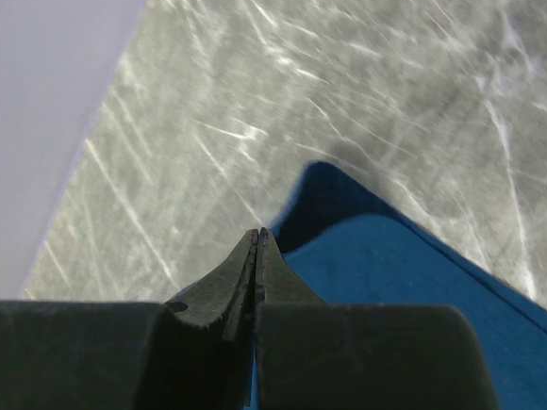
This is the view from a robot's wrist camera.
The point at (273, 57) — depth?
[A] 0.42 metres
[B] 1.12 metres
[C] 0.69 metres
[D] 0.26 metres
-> D
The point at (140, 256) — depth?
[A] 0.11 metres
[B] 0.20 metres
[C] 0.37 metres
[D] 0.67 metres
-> C
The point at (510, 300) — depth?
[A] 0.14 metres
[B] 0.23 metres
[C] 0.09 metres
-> B
